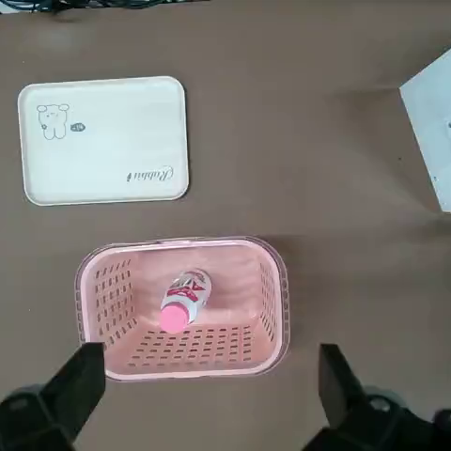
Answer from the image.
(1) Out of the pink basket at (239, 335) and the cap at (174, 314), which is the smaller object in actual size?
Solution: cap
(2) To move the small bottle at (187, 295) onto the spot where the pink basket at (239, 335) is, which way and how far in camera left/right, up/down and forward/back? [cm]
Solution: right by 7.5, down by 8.9 and forward by 11.0
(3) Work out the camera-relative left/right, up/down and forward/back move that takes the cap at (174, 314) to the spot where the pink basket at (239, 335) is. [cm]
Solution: right by 8.7, down by 7.2 and forward by 15.1
